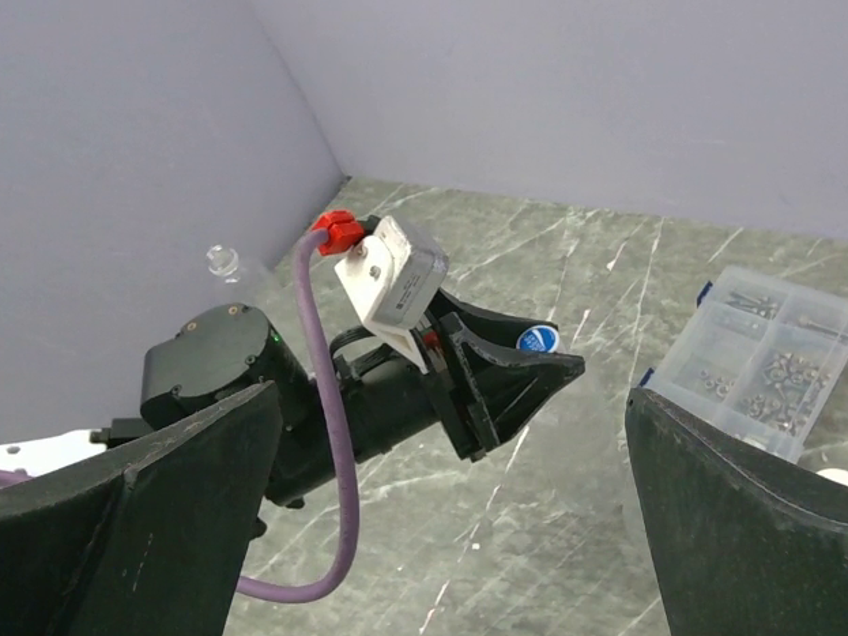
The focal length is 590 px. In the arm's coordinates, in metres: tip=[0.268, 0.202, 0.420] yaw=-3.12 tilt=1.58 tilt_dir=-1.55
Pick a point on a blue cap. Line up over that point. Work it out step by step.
Blue cap: at (539, 339)
Spot straight below the gripper: below the image
Gap right in the image ≈ -0.011 m
Gap up in the image ≈ 0.160 m
Image right, in the arm's axes = (cos(yaw), sin(yaw)) = (cos(-3.12), sin(-3.12)) = (-1.000, -0.022)
Image up, in the arm's axes = (-sin(yaw), cos(yaw)) = (0.022, -1.000)
Move = gap right × image right + gap up × image up = -0.011 × (-1.000, -0.022) + 0.160 × (0.022, -1.000) = (0.015, -0.160) m
New position = tip + move = (0.268, 0.202) + (0.015, -0.160) = (0.283, 0.042) m
Length of the move = √(0.015² + (-0.160)²) = 0.161 m
Lined up before the move (within 0.02 m)? 0.161 ≥ 0.02, so no
